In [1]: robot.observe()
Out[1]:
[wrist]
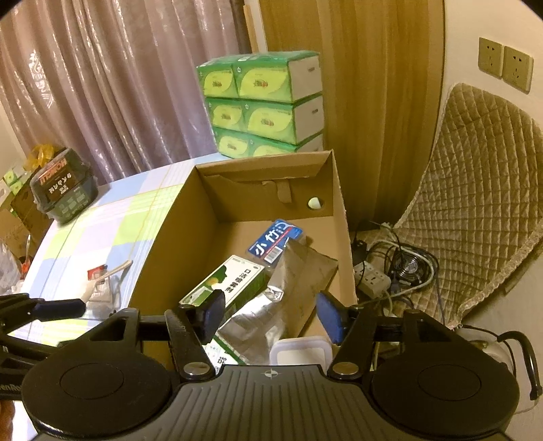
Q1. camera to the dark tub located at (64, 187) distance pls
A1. 521 mm

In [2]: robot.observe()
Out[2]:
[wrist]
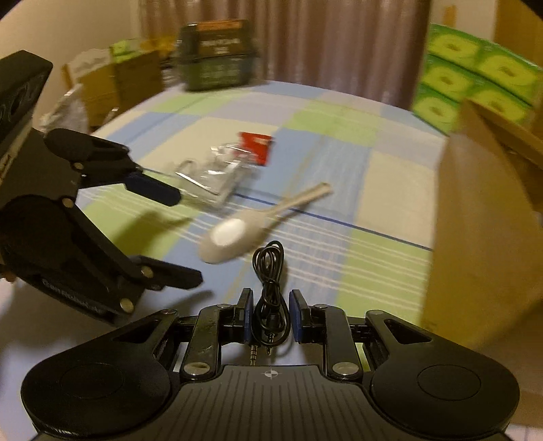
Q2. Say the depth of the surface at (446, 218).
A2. 202 mm

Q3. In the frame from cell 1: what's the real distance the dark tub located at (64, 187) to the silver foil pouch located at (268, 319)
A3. 655 mm

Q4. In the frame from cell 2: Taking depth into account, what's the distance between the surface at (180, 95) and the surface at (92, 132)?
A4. 748 mm

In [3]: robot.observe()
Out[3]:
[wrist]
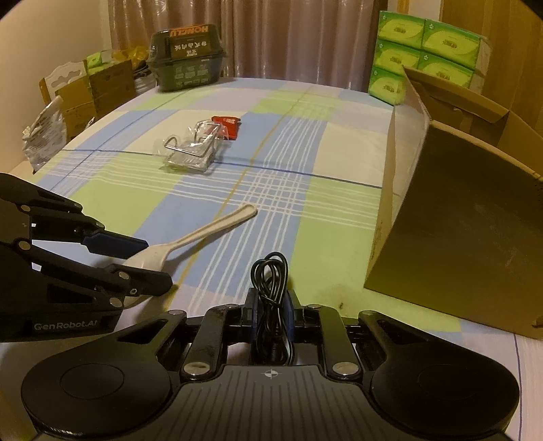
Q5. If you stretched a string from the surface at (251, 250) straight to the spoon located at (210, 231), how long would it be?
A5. 41 mm

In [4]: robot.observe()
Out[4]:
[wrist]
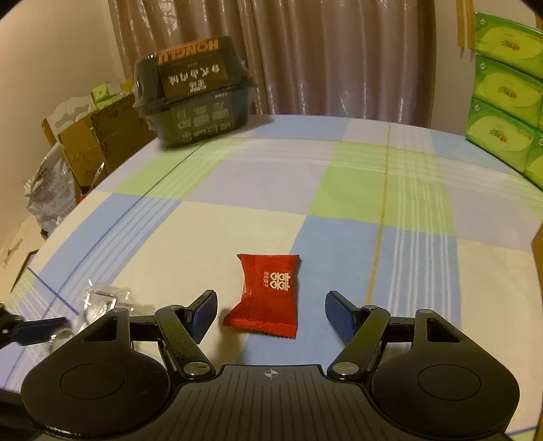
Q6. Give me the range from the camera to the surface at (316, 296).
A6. 174 mm

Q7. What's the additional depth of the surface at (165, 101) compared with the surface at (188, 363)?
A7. 255 mm

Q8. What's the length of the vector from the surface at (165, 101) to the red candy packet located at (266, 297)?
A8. 320 mm

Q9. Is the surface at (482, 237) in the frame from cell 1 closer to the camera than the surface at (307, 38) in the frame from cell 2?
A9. yep

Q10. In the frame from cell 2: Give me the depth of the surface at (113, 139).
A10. 362 mm

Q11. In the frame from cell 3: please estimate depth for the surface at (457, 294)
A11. 144 mm

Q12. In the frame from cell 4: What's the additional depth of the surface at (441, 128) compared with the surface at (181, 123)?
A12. 478 mm

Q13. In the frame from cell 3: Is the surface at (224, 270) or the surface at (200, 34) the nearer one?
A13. the surface at (224, 270)

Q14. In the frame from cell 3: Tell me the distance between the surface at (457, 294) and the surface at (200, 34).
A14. 691 mm

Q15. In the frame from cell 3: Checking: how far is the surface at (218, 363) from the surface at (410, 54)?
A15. 642 mm

